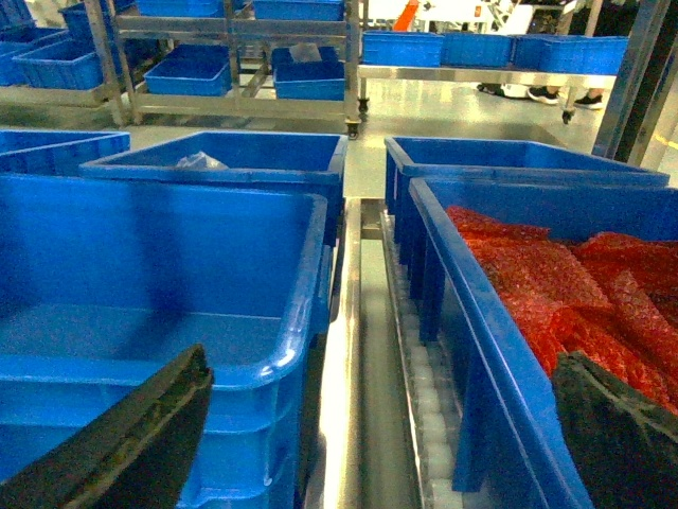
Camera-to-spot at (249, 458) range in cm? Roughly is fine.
21
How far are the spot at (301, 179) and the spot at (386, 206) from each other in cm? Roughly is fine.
48
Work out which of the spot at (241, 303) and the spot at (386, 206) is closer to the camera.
spot at (241, 303)
